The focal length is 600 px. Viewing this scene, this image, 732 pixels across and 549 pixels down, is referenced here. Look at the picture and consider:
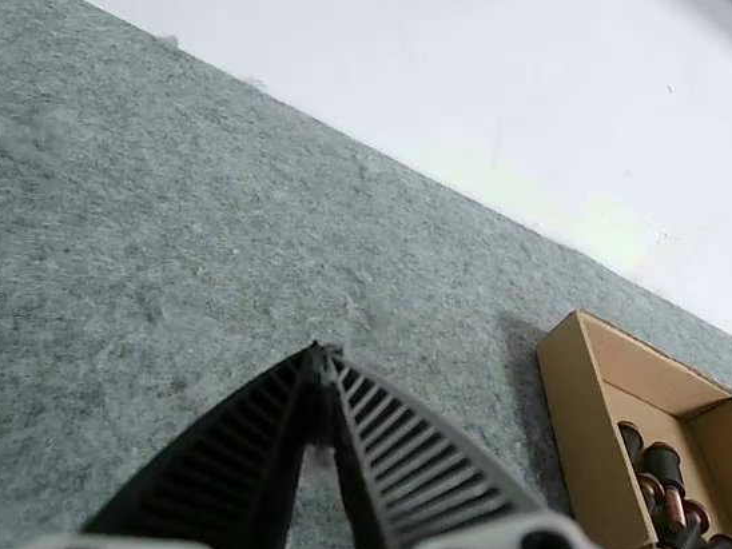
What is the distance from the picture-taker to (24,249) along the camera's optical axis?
0.783ft

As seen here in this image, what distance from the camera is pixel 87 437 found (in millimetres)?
202

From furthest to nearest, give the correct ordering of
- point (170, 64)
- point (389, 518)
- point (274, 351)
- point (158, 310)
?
point (170, 64), point (274, 351), point (158, 310), point (389, 518)

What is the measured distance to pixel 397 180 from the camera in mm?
460

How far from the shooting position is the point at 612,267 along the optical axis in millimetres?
582

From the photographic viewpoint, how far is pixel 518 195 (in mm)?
519

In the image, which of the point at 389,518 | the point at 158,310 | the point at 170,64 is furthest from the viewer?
the point at 170,64

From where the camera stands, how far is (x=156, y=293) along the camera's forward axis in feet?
0.853

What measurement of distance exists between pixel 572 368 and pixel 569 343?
0.017 metres

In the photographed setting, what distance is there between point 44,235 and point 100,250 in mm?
22

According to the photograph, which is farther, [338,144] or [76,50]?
[338,144]

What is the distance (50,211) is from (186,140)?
0.107m

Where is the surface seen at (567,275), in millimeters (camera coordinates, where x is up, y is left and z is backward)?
(-1, -170, -512)

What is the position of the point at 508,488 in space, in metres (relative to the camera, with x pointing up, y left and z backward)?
(-0.030, -0.020, -0.086)

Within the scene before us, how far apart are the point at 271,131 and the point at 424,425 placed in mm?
336

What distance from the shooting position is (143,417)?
21.8 centimetres

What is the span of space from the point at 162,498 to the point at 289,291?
0.731 feet

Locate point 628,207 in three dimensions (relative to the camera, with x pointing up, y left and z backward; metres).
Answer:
(0.059, -0.231, -0.536)

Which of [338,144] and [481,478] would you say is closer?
[481,478]

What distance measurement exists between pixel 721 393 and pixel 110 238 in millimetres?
405

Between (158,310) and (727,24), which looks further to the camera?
(727,24)

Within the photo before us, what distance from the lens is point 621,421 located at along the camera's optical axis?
0.379m

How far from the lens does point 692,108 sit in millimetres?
475
